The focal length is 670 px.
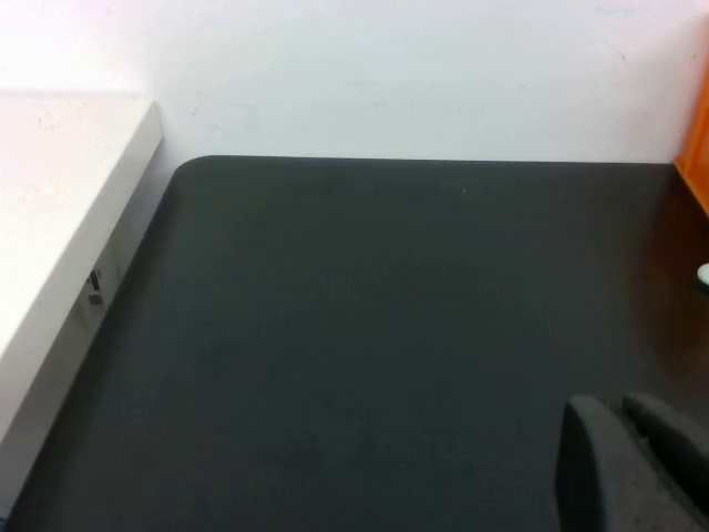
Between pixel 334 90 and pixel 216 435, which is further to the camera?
pixel 334 90

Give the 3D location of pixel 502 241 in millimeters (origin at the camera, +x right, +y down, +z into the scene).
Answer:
(107, -24, 471)

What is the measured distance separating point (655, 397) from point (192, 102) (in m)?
0.399

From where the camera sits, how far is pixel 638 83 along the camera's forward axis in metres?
0.513

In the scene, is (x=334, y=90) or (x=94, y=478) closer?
(x=94, y=478)

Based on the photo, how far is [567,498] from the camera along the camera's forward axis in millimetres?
108

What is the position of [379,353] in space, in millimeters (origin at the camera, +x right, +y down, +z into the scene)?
(17, 45, 388)

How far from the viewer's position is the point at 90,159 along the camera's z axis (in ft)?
1.557

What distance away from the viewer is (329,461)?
33.1cm

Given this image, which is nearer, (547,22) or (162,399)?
(162,399)

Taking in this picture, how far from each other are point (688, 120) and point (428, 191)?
212mm

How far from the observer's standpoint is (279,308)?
16.40 inches

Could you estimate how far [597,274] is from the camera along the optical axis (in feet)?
1.453

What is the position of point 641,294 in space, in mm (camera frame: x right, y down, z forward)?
(185, 12, 427)

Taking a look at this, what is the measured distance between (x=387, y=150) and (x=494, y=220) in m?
0.119

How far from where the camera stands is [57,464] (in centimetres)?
33.0

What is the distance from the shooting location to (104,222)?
0.448 metres

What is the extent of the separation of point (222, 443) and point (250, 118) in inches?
11.74

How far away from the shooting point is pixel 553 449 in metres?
0.338

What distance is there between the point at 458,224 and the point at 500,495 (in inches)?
8.64

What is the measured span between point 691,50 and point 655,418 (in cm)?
48.3
